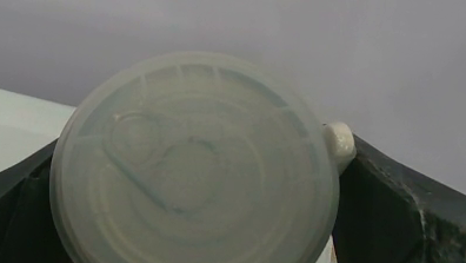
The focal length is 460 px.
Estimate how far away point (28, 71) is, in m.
0.532
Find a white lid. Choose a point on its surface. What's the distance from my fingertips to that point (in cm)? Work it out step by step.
Where the fingertips would meet: at (208, 131), depth ~ 14.9 cm
White lid: at (197, 181), depth ~ 9.4 cm
Forward = object depth - fingertip depth = 9.4 - 14.9 = -5.5 cm
Right of the fingertips ~ -0.2 cm
Down from the fingertips ~ 0.3 cm
Straight-line distance = sqrt(forward**2 + right**2 + down**2) = sqrt((-5.5)**2 + (-0.2)**2 + 0.3**2) = 5.5 cm
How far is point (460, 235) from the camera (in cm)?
6.3
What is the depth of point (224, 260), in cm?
9.0
